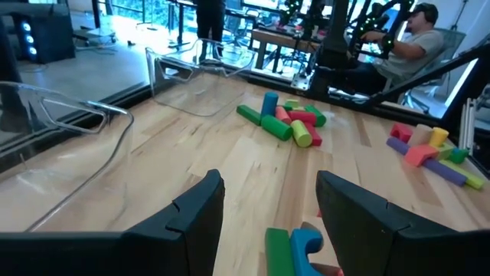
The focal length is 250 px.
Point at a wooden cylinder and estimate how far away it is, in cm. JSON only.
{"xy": [421, 136], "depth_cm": 52.5}
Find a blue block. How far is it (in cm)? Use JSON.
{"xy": [307, 238], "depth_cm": 25.4}
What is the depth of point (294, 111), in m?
0.552
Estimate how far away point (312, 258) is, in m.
0.239
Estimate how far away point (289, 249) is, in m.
0.255
